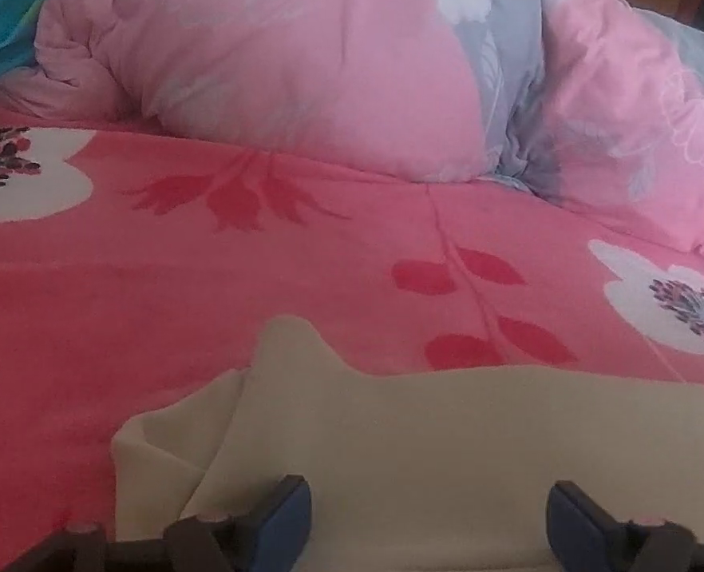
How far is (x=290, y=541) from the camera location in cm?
11.8

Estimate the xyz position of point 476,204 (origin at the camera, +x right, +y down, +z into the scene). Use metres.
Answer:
(0.108, -0.073, 0.514)

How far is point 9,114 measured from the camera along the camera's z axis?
411mm

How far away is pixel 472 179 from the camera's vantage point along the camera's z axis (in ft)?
1.84

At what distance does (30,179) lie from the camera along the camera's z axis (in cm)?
33.8

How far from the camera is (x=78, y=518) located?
0.448ft

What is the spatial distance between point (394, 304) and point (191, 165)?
0.616ft

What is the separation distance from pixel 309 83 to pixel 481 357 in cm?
26.1

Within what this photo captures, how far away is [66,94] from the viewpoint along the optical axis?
0.43m

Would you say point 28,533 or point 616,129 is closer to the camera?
point 28,533

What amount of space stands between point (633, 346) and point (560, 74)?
0.954 ft

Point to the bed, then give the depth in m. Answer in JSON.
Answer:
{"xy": [25, 303], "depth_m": 0.220}

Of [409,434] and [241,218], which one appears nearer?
[409,434]

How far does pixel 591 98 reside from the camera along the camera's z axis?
0.52 metres

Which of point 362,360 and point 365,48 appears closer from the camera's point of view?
point 362,360

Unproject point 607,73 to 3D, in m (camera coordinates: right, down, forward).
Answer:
(0.235, -0.208, 0.504)

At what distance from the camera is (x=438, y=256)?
398 millimetres

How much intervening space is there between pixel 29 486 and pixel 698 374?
392 millimetres
